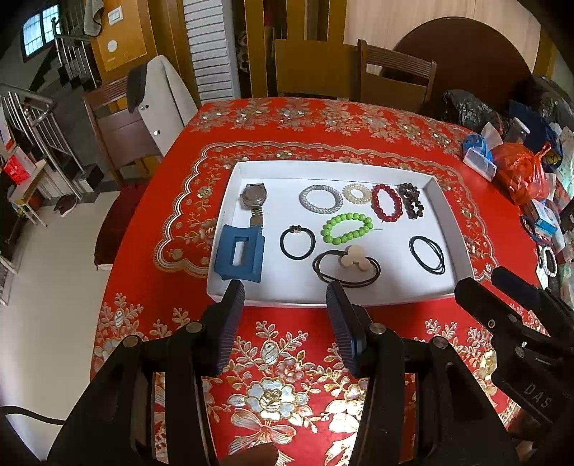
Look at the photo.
The picture puts the shallow white tray @ column 443, row 204 at a depth of two hundred ninety-two millimetres.
The distance separating the shallow white tray @ column 443, row 204 and the blue hair clip @ column 239, row 255 is roughly three hundred twenty-five millimetres.
Between the surface at column 255, row 95 and the blue hair clip @ column 239, row 255, the lens is nearest to the blue hair clip @ column 239, row 255.
The distance between the lens and the tabletop @ column 287, row 122 is four hundred fifty-three millimetres.
As the crow flies, the surface at column 266, row 281 to the watch @ column 253, row 195 is one hundred eighteen millimetres.
The straight-line distance between the tabletop @ column 287, row 122 and the surface at column 209, row 277 is three hundred eighty-six millimetres.
